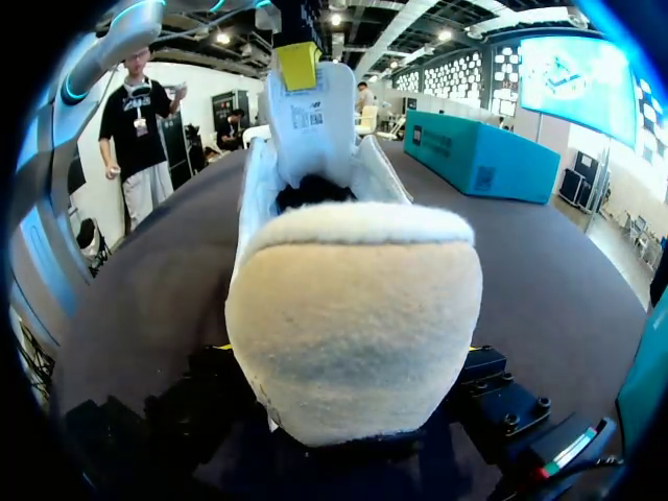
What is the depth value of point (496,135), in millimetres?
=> 277 mm.
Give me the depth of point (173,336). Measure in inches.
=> 5.1 in.
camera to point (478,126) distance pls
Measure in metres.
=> 0.273 m.
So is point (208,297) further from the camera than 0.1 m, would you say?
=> Yes.
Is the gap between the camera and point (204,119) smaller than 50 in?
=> No.
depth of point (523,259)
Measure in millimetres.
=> 210 mm.
